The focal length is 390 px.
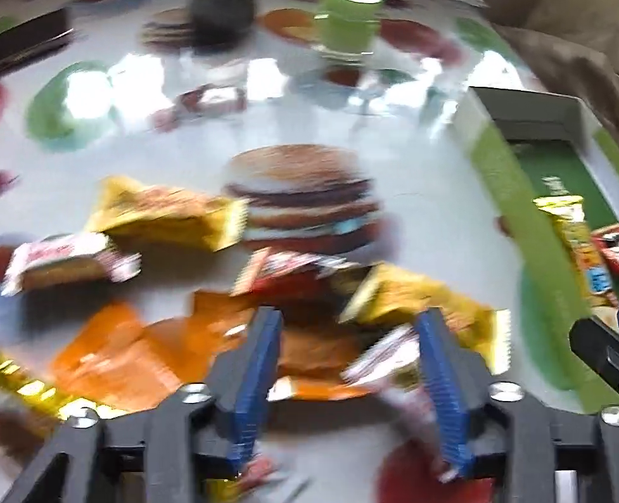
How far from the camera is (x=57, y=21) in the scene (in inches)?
10.78

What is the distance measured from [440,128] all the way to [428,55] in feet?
0.374

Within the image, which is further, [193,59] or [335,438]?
[193,59]

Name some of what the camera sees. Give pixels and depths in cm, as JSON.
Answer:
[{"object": "green jar", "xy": [349, 13], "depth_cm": 26.3}]

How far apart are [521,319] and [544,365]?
1.26 inches

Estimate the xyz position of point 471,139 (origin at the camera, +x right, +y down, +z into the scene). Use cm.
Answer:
(11.7, -8.0, 25.7)

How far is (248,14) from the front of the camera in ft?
0.962

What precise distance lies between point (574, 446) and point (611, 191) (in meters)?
0.313

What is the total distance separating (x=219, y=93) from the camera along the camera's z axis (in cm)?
26.1

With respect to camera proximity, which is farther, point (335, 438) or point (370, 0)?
point (370, 0)

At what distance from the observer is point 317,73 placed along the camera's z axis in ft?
0.947

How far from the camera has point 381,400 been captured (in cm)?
17.5

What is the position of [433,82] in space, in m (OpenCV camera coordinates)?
(0.109, -0.150, 0.310)

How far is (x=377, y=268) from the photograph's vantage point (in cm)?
19.0

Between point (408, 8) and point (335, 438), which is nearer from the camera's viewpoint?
point (335, 438)

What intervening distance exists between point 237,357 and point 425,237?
0.523ft

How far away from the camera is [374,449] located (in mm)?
164

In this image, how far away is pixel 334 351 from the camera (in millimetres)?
176
